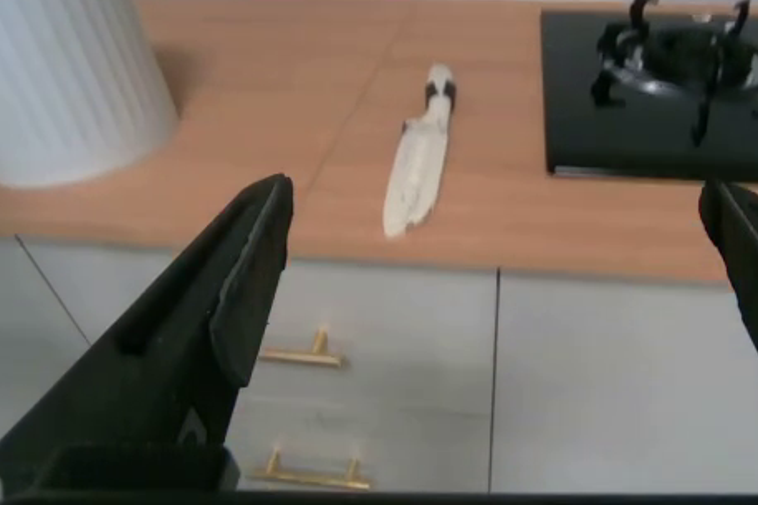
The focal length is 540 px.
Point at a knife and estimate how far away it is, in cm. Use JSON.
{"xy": [419, 159], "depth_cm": 44.0}
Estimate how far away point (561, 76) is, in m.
0.550
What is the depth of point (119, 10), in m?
0.436
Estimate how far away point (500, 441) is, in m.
0.620
